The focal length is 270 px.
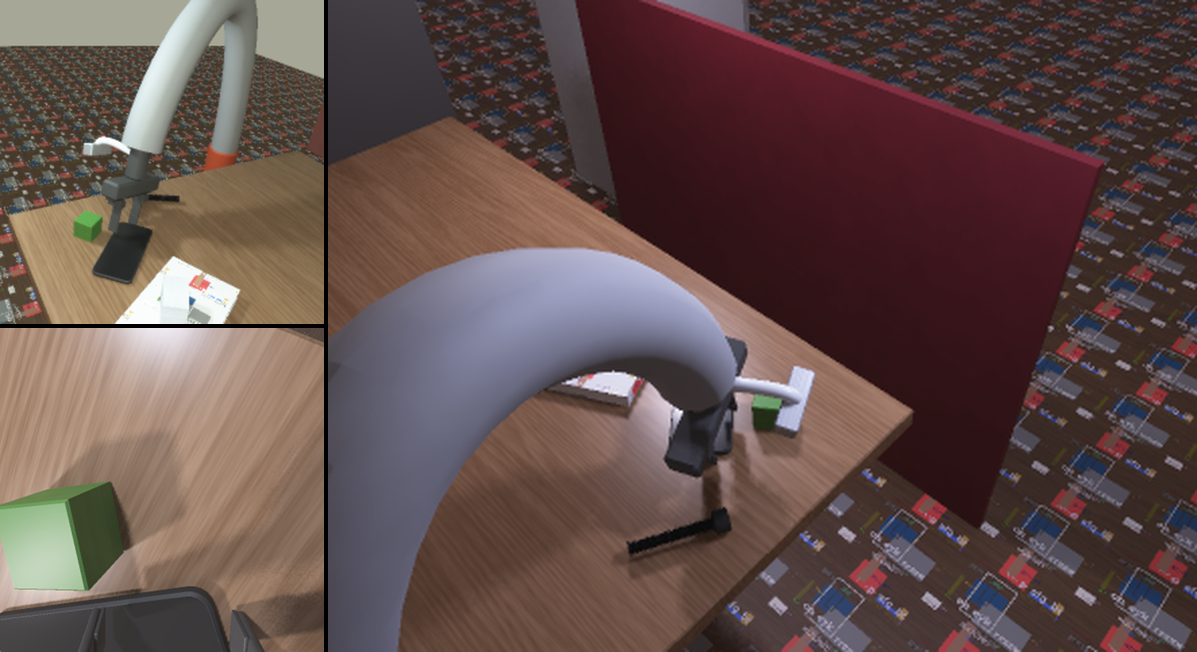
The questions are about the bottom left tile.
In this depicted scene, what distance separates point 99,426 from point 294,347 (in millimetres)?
89

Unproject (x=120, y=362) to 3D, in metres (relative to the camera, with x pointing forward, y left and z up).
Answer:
(0.125, 0.019, 0.059)

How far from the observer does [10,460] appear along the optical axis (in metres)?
0.153

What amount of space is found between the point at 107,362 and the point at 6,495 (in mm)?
98

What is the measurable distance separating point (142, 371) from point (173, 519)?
0.071 m

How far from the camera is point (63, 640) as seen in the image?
0.528ft

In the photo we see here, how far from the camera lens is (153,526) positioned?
138 mm

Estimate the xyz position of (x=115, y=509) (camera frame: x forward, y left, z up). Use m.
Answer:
(0.142, 0.024, -0.010)

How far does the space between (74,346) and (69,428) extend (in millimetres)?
38

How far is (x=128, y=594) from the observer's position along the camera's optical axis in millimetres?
151

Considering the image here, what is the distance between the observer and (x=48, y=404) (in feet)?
0.456

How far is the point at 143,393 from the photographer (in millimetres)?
125

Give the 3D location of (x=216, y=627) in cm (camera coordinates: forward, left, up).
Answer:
(13.3, -2.6, -6.6)

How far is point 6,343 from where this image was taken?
5.42 inches

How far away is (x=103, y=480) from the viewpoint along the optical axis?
0.140 metres

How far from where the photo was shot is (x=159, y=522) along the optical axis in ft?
0.450
